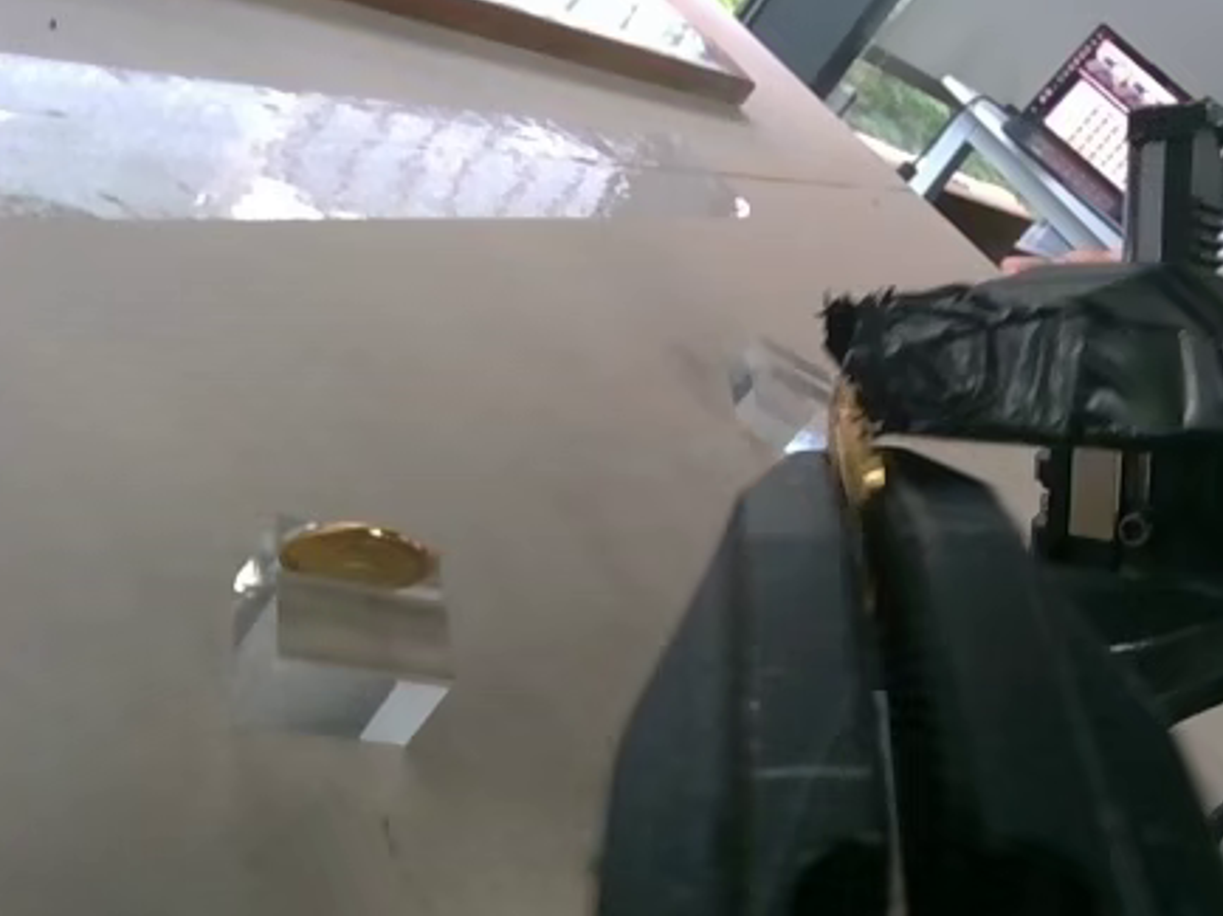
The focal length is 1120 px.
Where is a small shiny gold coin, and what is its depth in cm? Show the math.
Pixel: (359, 553)
Endpoints: (285, 539), (434, 567)
Span in the image = √((434 − 285)² + (567 − 539)²) = 152 px
Actual span ≈ 2.4 cm
Depth = focal length × actual span / span in the image = 1120 × 2.4 / 152 = 17.7 cm
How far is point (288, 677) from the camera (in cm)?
16.7
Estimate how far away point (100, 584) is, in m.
0.167
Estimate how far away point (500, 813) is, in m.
0.182
